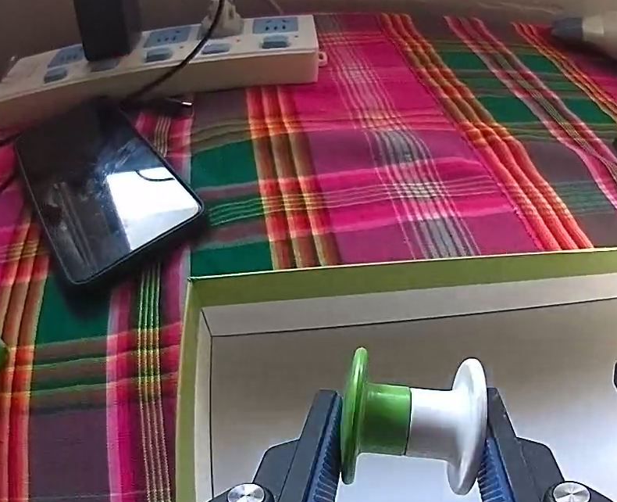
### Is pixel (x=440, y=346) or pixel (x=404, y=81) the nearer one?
Pixel (x=440, y=346).

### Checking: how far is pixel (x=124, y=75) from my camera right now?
0.300 m.

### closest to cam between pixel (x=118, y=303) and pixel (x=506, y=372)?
Pixel (x=506, y=372).

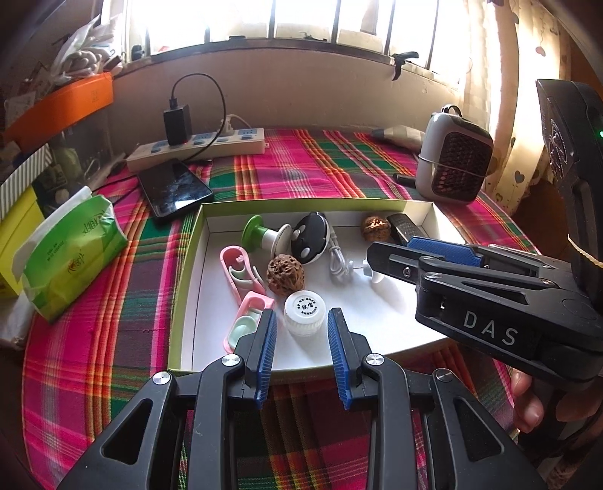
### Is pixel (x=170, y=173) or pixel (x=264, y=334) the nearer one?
Pixel (x=264, y=334).

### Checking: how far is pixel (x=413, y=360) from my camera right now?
0.139 m.

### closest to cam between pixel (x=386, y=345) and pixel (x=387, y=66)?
Pixel (x=386, y=345).

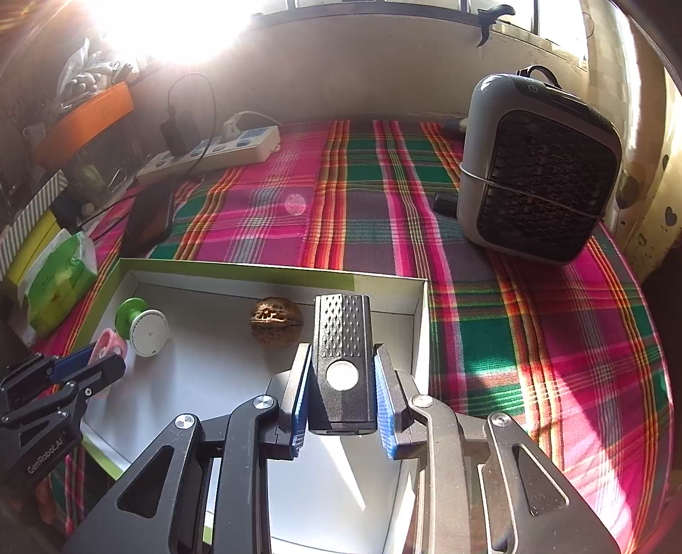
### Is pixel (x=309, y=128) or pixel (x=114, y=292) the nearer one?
Pixel (x=114, y=292).

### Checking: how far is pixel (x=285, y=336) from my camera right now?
0.137 m.

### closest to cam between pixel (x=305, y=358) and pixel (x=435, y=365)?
Pixel (x=305, y=358).

